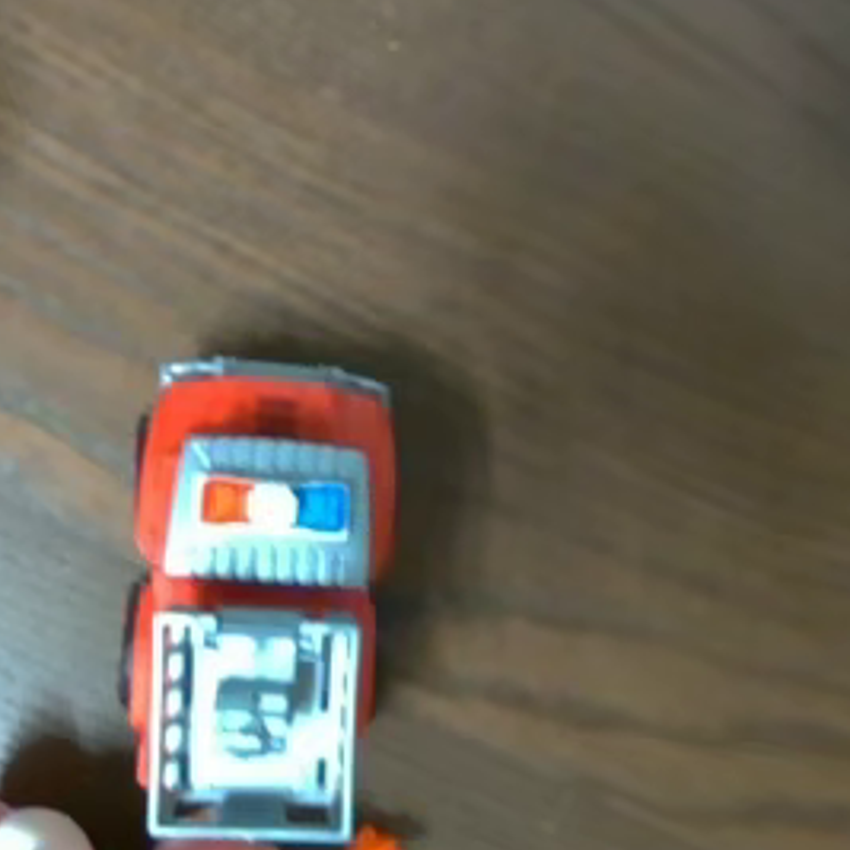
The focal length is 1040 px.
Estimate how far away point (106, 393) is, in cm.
26.9
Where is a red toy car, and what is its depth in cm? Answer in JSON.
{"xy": [265, 453], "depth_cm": 20.9}
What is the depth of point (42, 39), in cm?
26.6
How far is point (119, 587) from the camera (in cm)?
27.0
